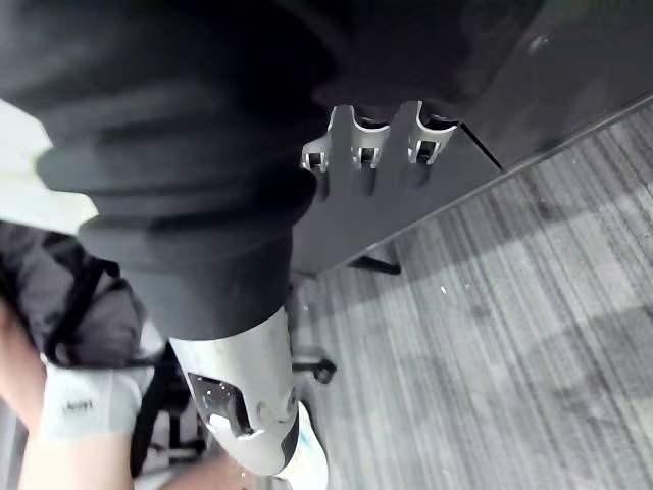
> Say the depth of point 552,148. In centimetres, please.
34.6cm
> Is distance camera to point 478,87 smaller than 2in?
no
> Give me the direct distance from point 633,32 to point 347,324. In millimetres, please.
810mm
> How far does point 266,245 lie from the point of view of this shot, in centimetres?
6.7cm
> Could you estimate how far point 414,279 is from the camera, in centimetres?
79.1cm
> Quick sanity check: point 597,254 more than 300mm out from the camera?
yes
